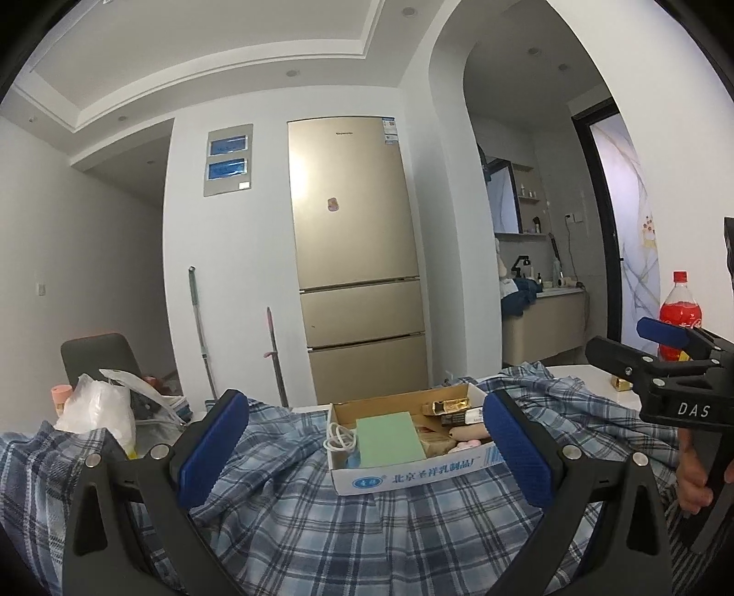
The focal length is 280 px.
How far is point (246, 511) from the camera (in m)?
0.21
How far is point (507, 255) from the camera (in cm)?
185.9
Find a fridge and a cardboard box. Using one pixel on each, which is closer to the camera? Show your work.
Fridge: at (353, 222), depth ≈ 116.4 cm
Cardboard box: at (360, 481), depth ≈ 25.7 cm
Compare the depths: 25.7 < 116.4
Answer: cardboard box
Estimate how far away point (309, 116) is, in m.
1.56
